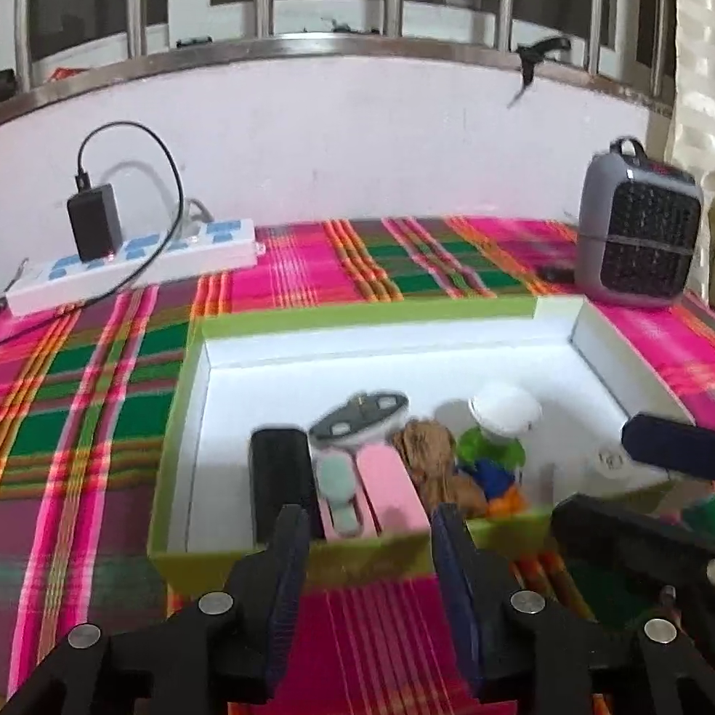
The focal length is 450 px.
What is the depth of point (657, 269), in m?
0.307
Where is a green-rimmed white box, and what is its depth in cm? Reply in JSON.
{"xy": [370, 317], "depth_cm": 24.7}
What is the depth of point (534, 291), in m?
0.350
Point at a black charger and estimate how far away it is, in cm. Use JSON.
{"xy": [96, 223], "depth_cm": 32.5}
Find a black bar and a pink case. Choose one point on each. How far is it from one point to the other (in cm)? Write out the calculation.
Black bar: at (279, 477), depth ≈ 17.2 cm
Pink case: at (384, 498), depth ≈ 16.1 cm
Offset across the image ≈ 4.1 cm
Depth offset = 17.2 − 16.1 = 1.1 cm
Total distance = √(offset across the image² + depth offset²) = √(4.1² + 1.1²) = 4.2 cm
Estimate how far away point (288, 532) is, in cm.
10.3
